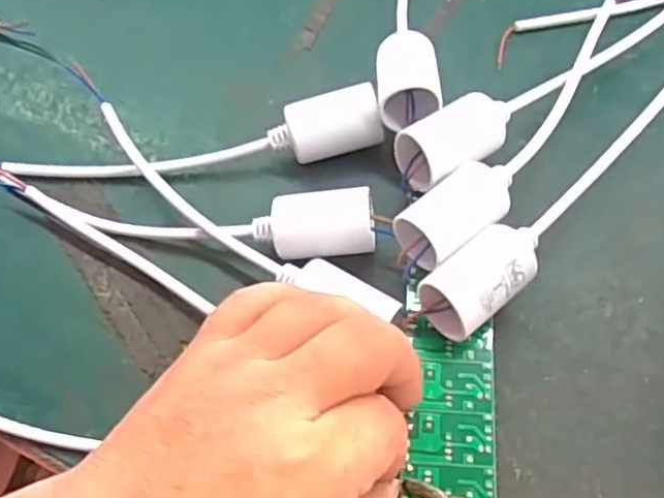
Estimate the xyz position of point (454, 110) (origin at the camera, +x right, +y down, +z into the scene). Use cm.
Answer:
(5.3, -6.0, 29.8)

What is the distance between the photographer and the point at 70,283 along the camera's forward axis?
1.035 ft

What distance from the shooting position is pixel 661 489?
260 mm

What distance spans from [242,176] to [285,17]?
0.338ft

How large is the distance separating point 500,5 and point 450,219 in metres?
0.162

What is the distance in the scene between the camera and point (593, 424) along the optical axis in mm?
273

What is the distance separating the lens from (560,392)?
280mm

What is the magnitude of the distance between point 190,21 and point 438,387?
25.0cm

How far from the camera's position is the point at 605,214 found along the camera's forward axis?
319 mm

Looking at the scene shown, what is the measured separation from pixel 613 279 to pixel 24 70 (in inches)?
12.45

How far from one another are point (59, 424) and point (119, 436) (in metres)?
0.081

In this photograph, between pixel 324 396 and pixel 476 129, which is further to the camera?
pixel 476 129

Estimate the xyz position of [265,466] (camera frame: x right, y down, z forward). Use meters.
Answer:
(-0.018, 0.061, 0.189)

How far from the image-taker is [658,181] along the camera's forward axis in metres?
0.323

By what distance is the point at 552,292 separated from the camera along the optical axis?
0.301m

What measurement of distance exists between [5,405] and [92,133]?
14.0cm

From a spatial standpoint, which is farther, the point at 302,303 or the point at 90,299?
the point at 90,299

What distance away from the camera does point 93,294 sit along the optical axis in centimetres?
31.1

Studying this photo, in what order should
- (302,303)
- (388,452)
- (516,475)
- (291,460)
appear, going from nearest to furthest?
1. (291,460)
2. (388,452)
3. (302,303)
4. (516,475)

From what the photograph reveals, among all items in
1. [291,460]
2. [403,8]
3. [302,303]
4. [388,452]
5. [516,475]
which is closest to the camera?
[291,460]

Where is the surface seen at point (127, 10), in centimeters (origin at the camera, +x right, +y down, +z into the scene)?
(-11.5, -13.4, 39.5)

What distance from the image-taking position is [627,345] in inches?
11.34
